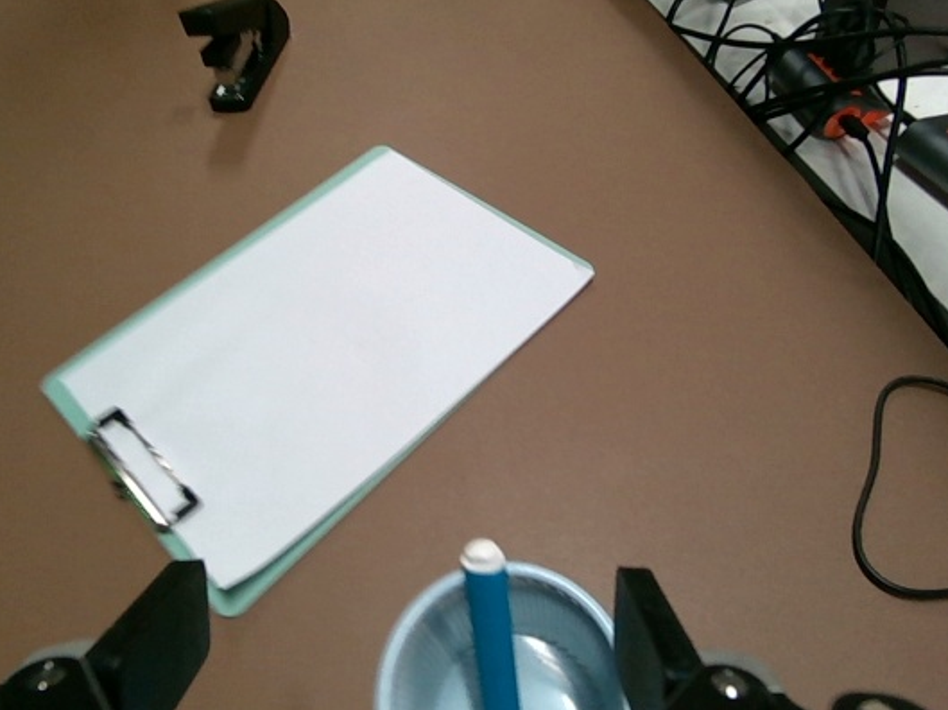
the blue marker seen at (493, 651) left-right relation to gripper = right
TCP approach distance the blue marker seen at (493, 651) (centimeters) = 7
